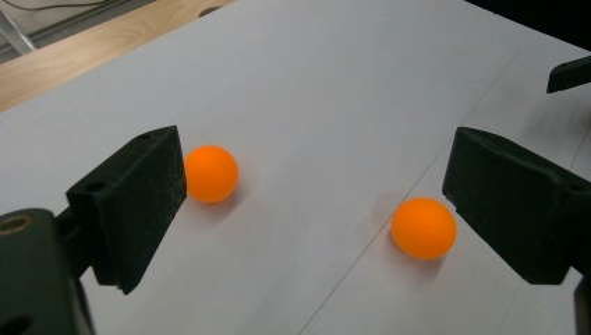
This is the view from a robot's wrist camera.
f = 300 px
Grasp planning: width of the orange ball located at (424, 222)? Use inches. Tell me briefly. 1.5 inches, roughly.
